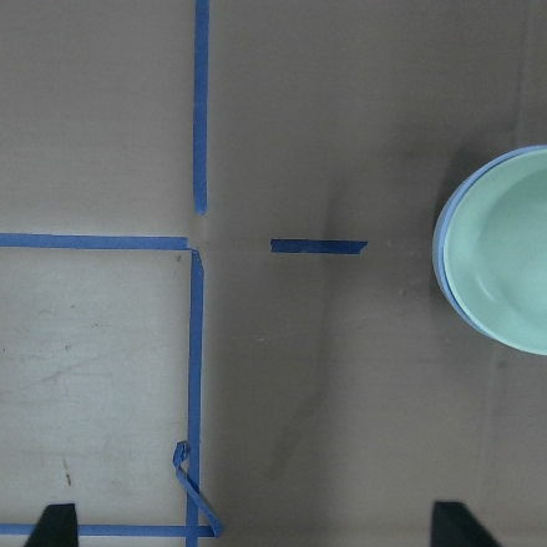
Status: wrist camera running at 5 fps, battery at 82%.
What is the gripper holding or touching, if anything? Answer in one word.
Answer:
Nothing
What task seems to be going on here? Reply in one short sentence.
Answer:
The gripper seems to be set up to handle dishes on a taped work surface.
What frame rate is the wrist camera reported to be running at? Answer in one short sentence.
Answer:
The wrist camera is running at 5 fps.
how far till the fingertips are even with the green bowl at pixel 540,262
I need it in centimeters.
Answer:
28.5 centimeters
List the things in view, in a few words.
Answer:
Pale green bowl, blue-rimmed dish beneath it, blue tape, gripper tips
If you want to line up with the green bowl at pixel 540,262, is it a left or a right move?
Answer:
right
